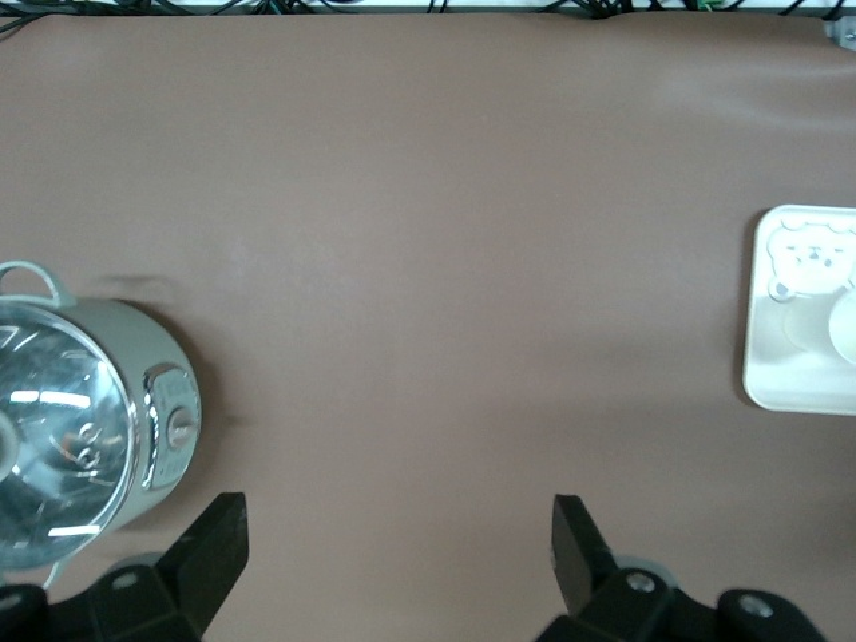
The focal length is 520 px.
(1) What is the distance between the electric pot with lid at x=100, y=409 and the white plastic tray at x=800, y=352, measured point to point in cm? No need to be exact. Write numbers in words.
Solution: Seventy-four centimetres
